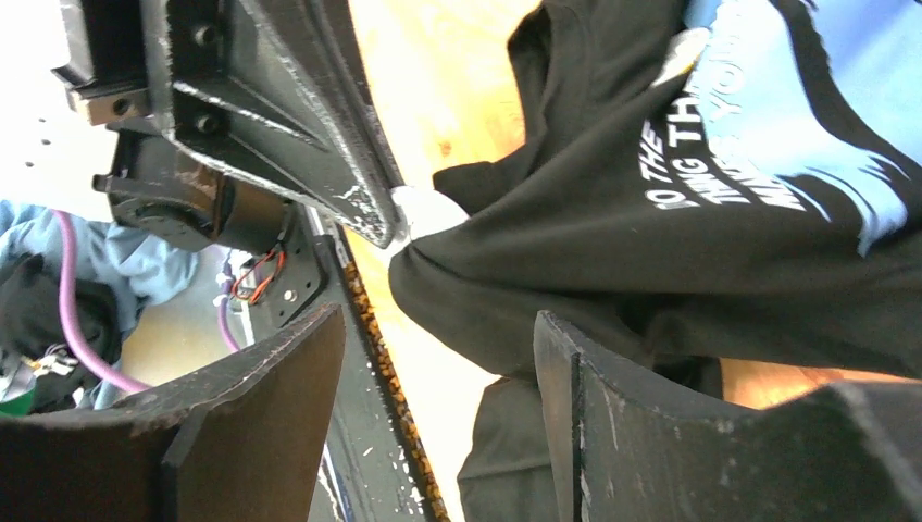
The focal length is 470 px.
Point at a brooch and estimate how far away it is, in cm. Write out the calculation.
Pixel: (424, 209)
Edges: (396, 187), (424, 236)
Apparent span = √((424 − 396)² + (236 − 187)²) = 56 px
Actual span ≈ 1.8 cm
Distance from the camera = focal length × actual span ÷ apparent span = 470 × 1.8 ÷ 56 = 15.1 cm
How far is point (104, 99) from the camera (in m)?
0.135
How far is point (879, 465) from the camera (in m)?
0.031
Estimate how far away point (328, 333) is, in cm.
13.2
